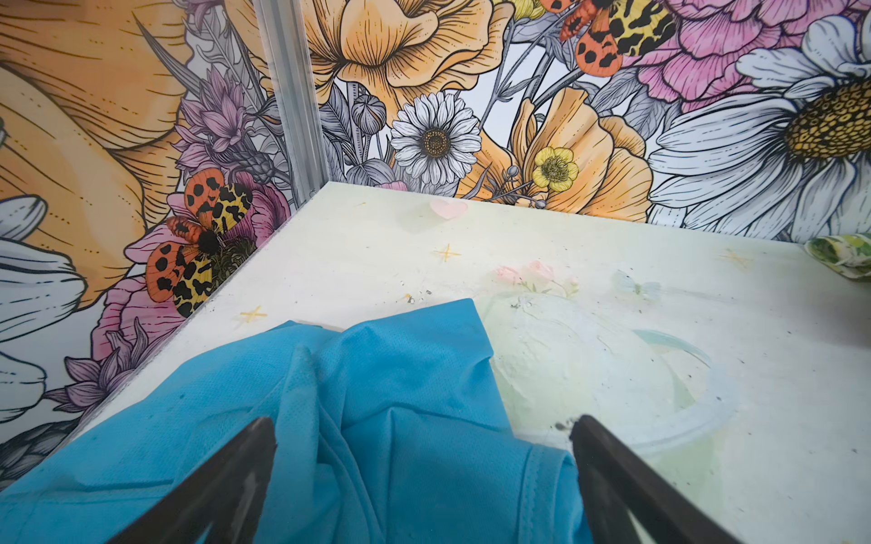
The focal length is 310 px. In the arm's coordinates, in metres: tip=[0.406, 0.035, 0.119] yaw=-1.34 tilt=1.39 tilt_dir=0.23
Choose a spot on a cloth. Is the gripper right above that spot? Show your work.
Cloth: pixel (403, 461)
Going straight down, the gripper lands at: (418, 523)
Error right in the image ≈ -0.007 m
Error up in the image ≈ 0.022 m
Image right, in the arm's axes = (cos(yaw), sin(yaw)) = (cos(-1.34), sin(-1.34)) = (0.229, -0.973)
Image up, in the arm's axes = (-sin(yaw), cos(yaw)) = (0.973, 0.229)
Move = error right · image right + error up · image up = -0.007 · (0.229, -0.973) + 0.022 · (0.973, 0.229) = (0.020, 0.012) m
Goal = tip + move = (0.406, 0.035) + (0.020, 0.012) = (0.426, 0.047) m
Distance to move = √(0.020² + 0.012²) = 0.023 m
Lined up (within 0.02 m)? 0.023 ≥ 0.02, so no
